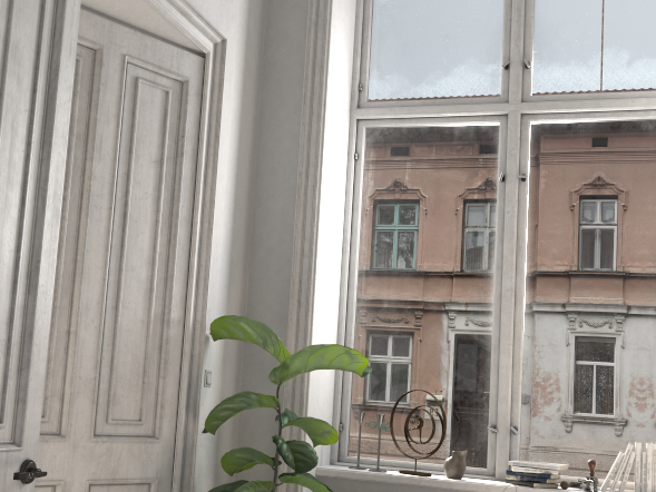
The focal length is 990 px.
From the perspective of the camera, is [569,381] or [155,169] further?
[569,381]

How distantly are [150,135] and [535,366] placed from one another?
228 cm

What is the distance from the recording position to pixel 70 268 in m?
3.89

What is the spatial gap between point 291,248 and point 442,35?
151cm

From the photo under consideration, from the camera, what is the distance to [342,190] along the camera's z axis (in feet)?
17.8

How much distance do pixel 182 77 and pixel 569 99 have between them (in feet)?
6.84

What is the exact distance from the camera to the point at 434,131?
5.44m

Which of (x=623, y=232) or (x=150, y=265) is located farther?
(x=623, y=232)

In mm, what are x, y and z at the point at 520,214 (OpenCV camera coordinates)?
(993, -164, 5224)

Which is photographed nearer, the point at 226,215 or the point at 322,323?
the point at 226,215

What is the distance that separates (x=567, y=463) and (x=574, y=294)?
84 cm

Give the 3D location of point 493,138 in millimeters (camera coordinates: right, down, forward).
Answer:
(876, -570, 5348)

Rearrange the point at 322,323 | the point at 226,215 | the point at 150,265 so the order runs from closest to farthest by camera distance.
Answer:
the point at 150,265 < the point at 226,215 < the point at 322,323

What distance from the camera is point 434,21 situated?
218 inches

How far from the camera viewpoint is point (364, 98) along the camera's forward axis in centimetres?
556

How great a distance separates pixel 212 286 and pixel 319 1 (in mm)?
1653

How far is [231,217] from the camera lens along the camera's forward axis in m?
4.83

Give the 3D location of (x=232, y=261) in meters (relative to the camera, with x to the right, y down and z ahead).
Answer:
(-0.47, 0.07, 4.85)

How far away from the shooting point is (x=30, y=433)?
10.5 ft

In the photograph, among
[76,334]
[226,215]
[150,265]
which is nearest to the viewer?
[76,334]

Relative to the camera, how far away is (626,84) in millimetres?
5209

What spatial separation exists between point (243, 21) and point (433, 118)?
3.90ft

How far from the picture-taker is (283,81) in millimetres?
5178
